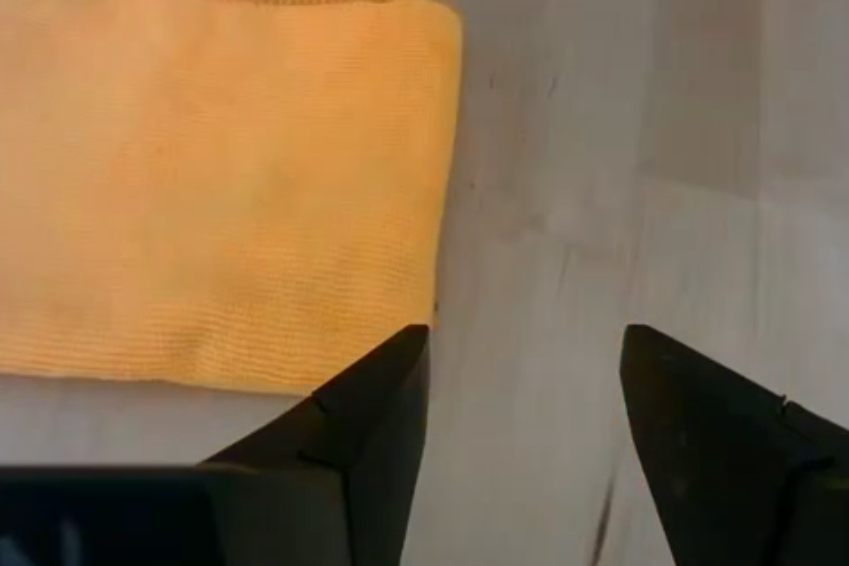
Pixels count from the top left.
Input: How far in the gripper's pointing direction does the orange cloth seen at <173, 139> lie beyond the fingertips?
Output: 9.6 centimeters
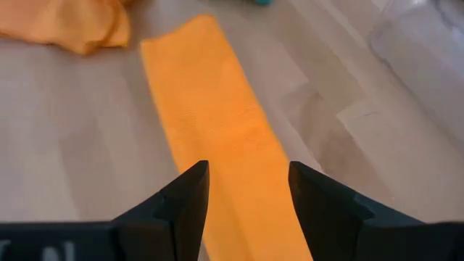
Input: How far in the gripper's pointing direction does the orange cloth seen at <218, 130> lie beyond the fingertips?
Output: 13.4 centimeters
